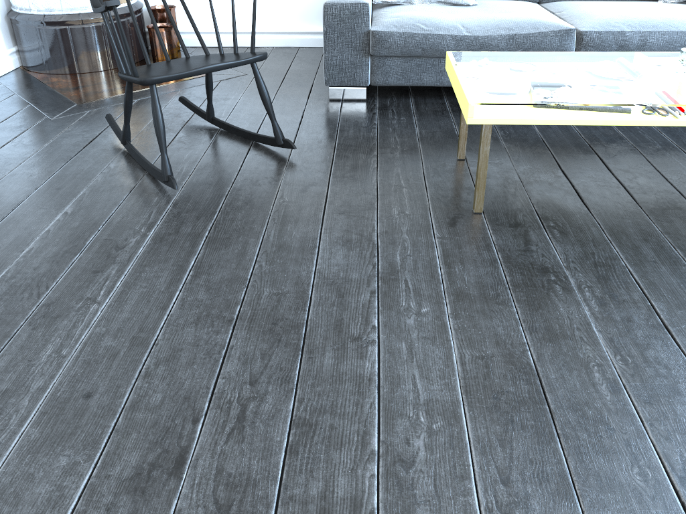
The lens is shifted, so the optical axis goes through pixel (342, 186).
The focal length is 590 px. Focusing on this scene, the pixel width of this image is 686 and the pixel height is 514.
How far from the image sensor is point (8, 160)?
233cm

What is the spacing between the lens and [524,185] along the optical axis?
209 cm

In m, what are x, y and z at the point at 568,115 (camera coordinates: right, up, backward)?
(0.65, 0.21, -1.71)

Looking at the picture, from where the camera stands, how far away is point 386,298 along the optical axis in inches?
59.9

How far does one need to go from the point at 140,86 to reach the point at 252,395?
7.78 ft

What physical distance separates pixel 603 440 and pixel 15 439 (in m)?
1.13

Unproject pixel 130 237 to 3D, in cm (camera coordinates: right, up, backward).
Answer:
(-65, -16, -180)

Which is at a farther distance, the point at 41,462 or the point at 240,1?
the point at 240,1

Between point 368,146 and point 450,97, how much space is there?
0.78 metres

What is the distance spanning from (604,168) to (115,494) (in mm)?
1920

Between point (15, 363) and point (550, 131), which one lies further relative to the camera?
point (550, 131)

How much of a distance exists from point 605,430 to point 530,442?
154 mm

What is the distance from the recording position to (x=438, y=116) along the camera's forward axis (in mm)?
2731

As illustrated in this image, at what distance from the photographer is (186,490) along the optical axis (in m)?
1.04

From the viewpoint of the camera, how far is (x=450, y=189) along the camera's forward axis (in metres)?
2.07

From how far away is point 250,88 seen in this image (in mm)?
3162

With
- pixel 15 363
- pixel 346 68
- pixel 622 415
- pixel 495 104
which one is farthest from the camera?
pixel 495 104

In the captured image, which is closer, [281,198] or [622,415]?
[622,415]

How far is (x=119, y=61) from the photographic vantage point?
2.15 metres

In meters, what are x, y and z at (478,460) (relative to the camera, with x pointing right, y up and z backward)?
(0.25, -0.51, -1.09)

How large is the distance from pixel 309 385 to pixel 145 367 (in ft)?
1.21

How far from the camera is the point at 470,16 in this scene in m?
2.92

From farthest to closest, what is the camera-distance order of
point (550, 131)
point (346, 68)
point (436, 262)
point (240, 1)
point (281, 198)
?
point (240, 1), point (346, 68), point (550, 131), point (281, 198), point (436, 262)
